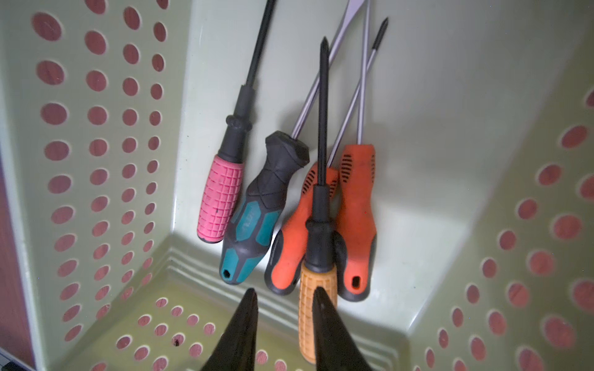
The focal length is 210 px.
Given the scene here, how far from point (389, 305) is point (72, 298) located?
0.190 meters

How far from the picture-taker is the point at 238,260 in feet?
0.418

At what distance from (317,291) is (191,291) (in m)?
0.138

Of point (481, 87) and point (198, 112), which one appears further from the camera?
point (198, 112)

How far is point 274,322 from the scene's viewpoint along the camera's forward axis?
0.167m

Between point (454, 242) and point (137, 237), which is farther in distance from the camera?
point (137, 237)

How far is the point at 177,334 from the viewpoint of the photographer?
0.494 feet

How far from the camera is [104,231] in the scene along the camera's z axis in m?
0.121

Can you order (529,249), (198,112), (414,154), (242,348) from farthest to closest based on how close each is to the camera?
1. (198,112)
2. (414,154)
3. (529,249)
4. (242,348)

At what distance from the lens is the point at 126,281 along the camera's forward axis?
0.147 m

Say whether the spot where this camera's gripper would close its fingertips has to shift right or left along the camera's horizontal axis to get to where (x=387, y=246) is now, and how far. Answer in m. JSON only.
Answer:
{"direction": "right", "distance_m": 0.061}

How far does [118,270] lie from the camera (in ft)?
0.452

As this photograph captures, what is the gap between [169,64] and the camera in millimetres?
126

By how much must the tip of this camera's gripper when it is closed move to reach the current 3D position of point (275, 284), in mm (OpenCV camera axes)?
(-9, 7, 31)

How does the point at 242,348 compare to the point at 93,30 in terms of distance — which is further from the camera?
the point at 93,30

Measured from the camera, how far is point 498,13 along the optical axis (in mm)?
92

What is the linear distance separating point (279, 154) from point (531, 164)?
0.117m

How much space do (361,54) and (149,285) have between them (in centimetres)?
21.4

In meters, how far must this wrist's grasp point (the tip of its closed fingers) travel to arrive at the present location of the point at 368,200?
0.061

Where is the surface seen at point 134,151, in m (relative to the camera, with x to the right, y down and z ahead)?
(-0.092, -0.017, 0.123)

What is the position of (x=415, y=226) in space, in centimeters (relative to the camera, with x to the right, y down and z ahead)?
(7.5, 2.4, 12.2)

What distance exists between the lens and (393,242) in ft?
0.419

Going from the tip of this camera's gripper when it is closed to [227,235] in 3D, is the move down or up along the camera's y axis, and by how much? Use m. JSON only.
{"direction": "up", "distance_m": 0.020}

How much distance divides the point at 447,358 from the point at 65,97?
213 millimetres

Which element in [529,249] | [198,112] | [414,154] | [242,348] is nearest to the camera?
[242,348]

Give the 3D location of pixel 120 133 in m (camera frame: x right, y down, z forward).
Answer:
(-0.091, -0.025, 0.113)
